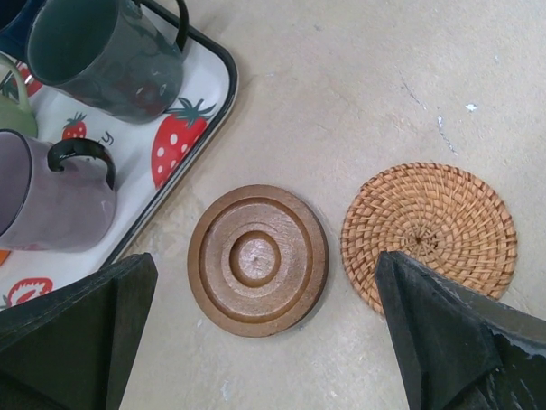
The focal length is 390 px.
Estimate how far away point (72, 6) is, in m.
0.304
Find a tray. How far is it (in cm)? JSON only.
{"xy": [32, 274], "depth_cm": 36.2}
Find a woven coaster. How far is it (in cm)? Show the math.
Position in the image: (426, 211)
Edge pixels: (341, 245), (513, 223)
Size in pixels = √((513 - 341)² + (245 - 223)²) = 173 px
True size ≈ 10.7 cm
Distance from the camera = focal length · true size / size in pixels = 390 · 10.7 / 173 = 24.1 cm
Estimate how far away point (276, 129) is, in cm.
30.8
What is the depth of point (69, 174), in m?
0.291
